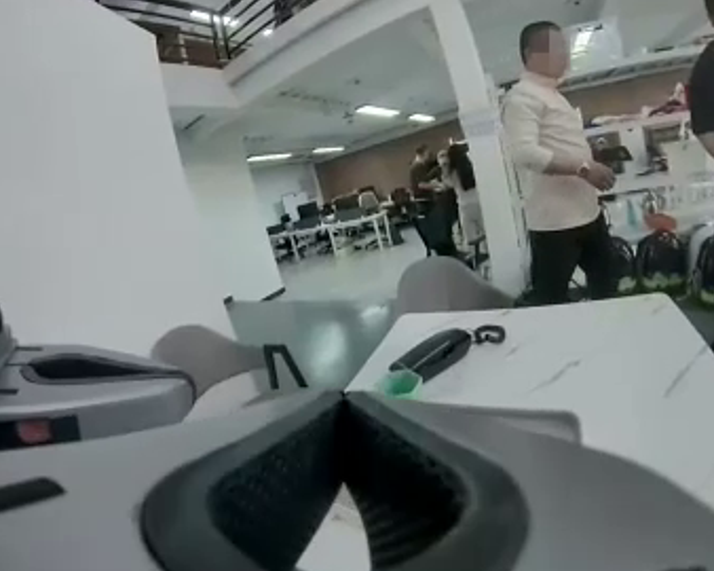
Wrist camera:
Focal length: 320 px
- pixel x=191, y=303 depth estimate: 121.0 centimeters
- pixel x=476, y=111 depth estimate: 199.4 centimeters
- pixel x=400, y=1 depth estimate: 185.5 centimeters
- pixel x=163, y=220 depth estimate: 110.4 centimeters
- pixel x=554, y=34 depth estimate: 97.1 centimeters
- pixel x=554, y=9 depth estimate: 229.0 centimeters
